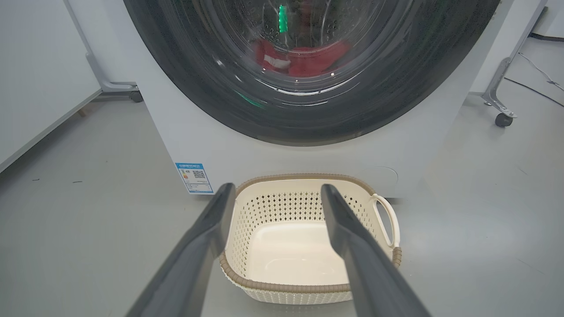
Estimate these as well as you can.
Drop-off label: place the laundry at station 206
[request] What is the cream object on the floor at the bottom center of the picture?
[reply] A plastic laundry basket
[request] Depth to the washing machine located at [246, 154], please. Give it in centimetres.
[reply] about 46.6 centimeters
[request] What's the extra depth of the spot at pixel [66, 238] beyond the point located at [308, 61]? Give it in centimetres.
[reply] about 9.9 centimeters
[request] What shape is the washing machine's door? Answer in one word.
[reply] Round
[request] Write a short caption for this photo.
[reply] Empty basket before a washing machine
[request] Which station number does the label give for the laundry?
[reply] Station 206
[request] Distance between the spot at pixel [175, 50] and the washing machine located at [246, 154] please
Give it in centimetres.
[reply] about 22.5 centimeters
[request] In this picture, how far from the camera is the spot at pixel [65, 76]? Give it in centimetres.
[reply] about 77.0 centimeters
